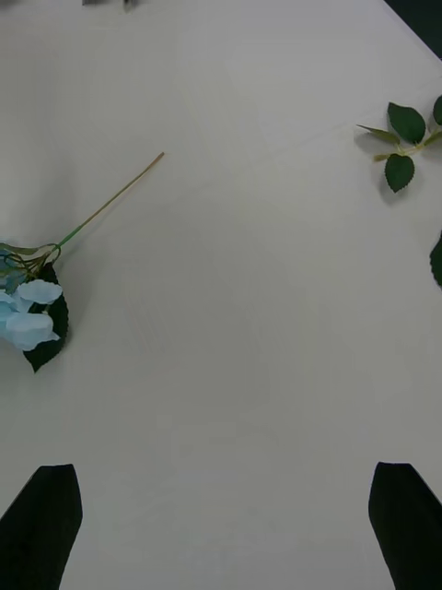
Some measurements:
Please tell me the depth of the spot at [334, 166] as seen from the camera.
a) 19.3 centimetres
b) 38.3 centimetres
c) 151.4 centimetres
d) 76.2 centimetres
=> b)
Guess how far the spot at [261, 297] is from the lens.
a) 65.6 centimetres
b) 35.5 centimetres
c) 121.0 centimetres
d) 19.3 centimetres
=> b)
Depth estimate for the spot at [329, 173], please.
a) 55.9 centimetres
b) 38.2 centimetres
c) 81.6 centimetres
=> b)
